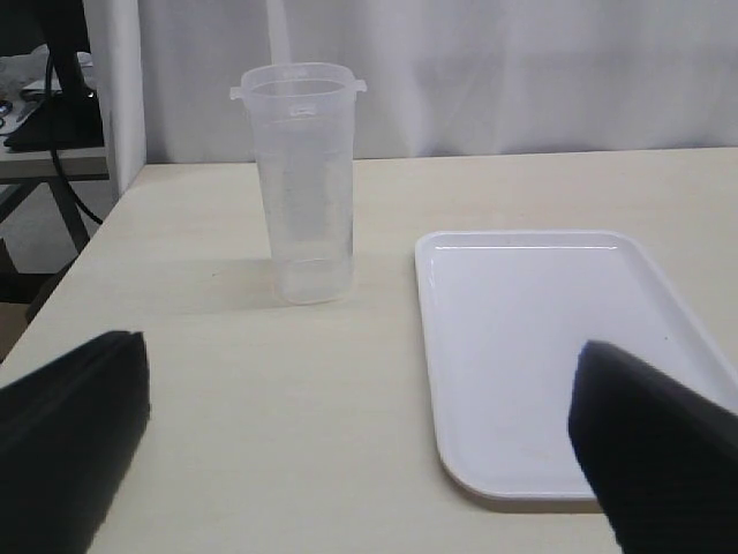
Checking: how far is the surface at (54, 350) from the surface at (404, 486), in centimeters? -> 26.7
Work out whether the surface at (404, 486) or the surface at (183, 83) is the more distant one. -> surface at (183, 83)
how about the surface at (87, 287), is it farther than 20 cm from the camera
Reply YES or NO. -> YES.
Depth to the surface at (258, 117), please. In centimeters, please. -> 36.6
How far does the surface at (54, 350) lie from the point of view of this shot, in centimeters? -> 40.6
